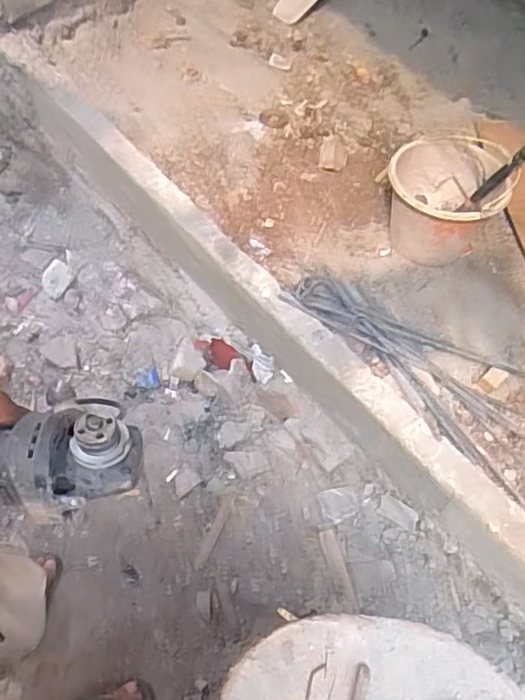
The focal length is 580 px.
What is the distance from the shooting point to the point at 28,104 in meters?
1.774

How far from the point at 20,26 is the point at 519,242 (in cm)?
139.8

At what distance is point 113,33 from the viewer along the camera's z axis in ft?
5.953

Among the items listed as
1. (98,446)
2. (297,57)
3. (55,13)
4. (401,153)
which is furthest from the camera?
(297,57)

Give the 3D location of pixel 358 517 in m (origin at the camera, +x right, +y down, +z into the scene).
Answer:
(0.217, 0.381, 1.271)

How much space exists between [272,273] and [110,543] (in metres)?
0.727

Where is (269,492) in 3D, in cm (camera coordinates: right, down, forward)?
(1.7, 33.3, 132.0)

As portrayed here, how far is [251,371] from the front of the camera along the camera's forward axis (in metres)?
1.431

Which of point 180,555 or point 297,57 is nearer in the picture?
point 180,555

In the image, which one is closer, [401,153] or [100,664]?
[100,664]

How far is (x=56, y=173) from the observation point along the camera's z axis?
6.050 ft

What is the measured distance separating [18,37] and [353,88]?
917 millimetres

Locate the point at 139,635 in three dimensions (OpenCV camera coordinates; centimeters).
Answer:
(-25.3, 59.2, 115.0)

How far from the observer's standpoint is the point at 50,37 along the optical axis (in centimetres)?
171.1

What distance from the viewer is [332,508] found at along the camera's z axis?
128.6 cm

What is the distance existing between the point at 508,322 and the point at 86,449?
3.757ft

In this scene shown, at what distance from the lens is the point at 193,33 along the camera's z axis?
1.932 m

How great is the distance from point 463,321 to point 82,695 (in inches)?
44.02

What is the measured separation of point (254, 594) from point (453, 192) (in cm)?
103.7

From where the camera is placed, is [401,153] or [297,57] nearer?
[401,153]

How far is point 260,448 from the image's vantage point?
1377 mm

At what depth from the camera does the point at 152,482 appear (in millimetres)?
1320

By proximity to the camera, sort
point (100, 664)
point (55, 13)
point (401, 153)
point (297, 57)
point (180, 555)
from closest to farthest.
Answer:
point (100, 664) → point (180, 555) → point (401, 153) → point (55, 13) → point (297, 57)
